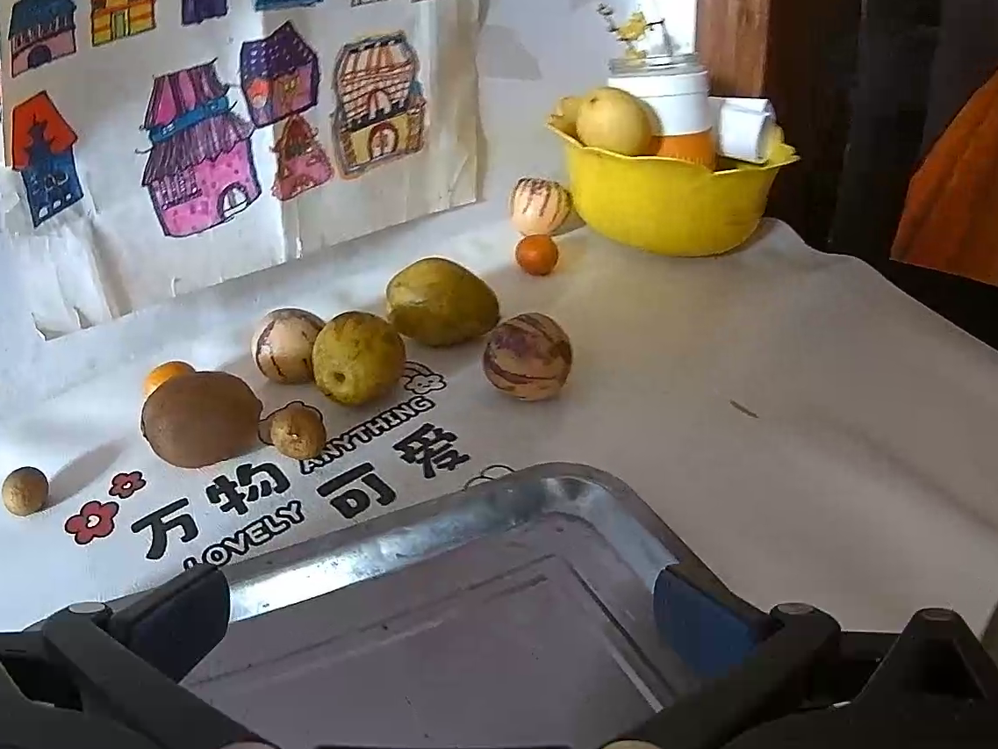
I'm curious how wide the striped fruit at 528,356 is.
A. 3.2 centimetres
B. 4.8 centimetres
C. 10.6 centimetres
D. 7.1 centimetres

B

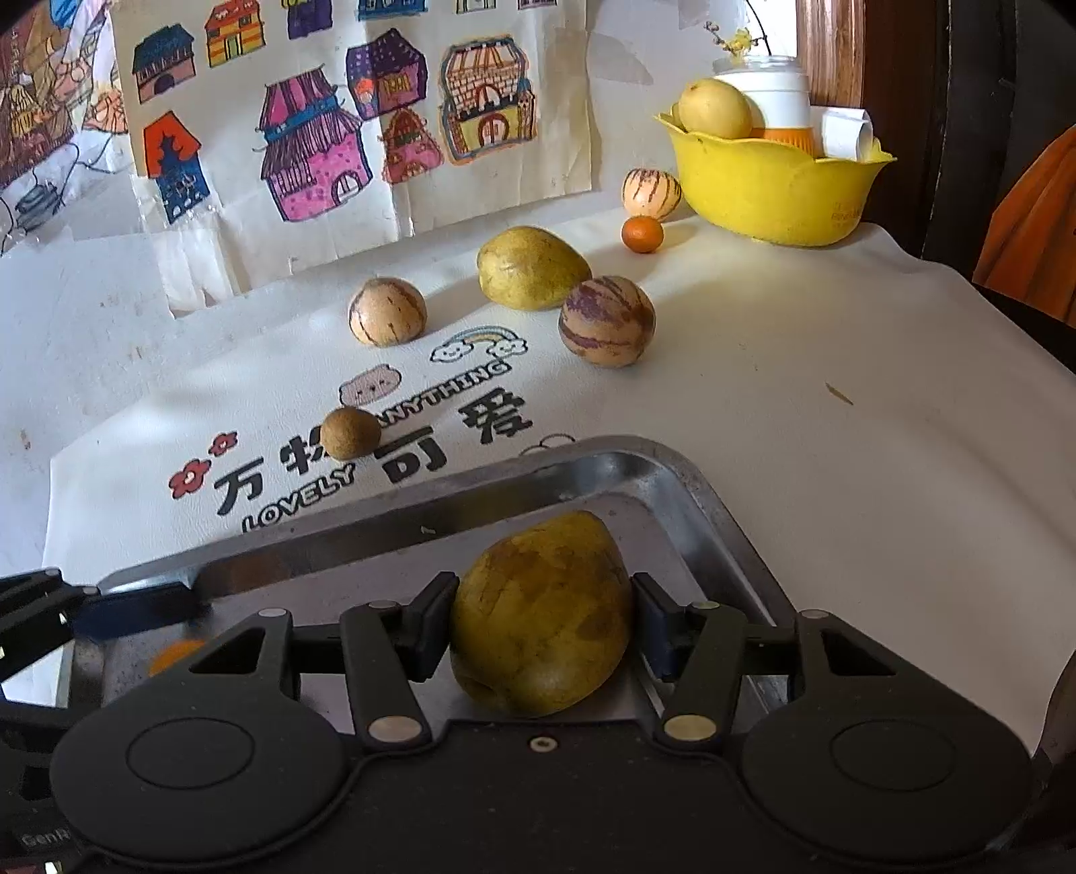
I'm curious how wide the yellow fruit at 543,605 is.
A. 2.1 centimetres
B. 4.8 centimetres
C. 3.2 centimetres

B

